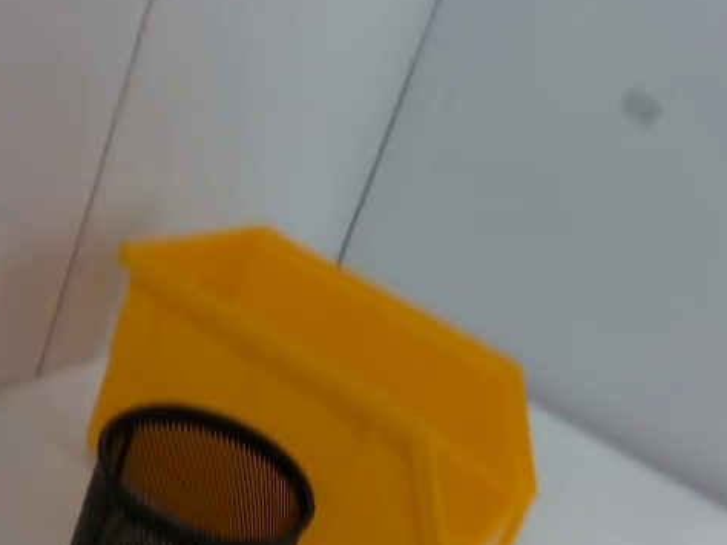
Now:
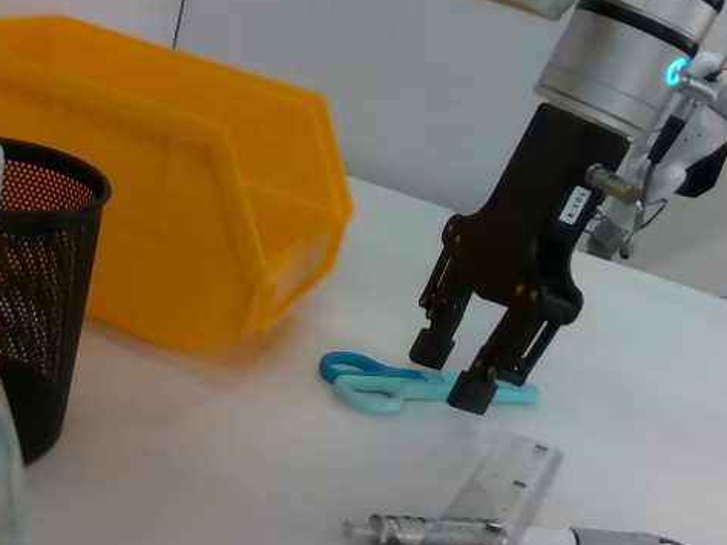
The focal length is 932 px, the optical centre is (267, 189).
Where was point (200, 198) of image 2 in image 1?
[389, 489]
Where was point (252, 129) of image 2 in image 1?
[440, 385]
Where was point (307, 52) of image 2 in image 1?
[488, 260]
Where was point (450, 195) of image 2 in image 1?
[623, 438]
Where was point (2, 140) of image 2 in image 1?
[210, 413]
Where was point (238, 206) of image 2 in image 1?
[430, 509]
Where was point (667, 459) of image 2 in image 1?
out of view
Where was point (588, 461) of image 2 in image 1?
out of view
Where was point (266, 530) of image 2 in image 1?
out of view
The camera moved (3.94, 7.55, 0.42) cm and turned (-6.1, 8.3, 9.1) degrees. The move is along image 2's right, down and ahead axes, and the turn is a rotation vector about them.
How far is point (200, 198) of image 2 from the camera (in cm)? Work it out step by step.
In image 1: (389, 489)
Lens distortion: small
Corrected for the turn = (389, 489) rotated by (6.1, -8.3, -9.1) degrees = (289, 369)
Shift in y = 369 - 198 = 171 px
Pixels from centre = 369 - 189 = 180 px
Depth = (focal length * move down - pixels from centre * move ahead) / shift = (932 * 7.55 - 180 * 0.42) / 171 = (7036.6 - 75.6) / 171 = 6961 / 171 = 40.7 cm
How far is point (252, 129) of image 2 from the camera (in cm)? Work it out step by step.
In image 1: (440, 385)
Lens distortion: small
Corrected for the turn = (440, 385) rotated by (6.1, -8.3, -9.1) degrees = (322, 263)
Shift in y = 263 - 129 = 134 px
Pixels from centre = 263 - 189 = 74 px
Depth = (focal length * move down - pixels from centre * move ahead) / shift = (932 * 7.55 - 74 * 0.42) / 134 = (7036.6 - 31.08) / 134 = 7005.52 / 134 = 52.3 cm
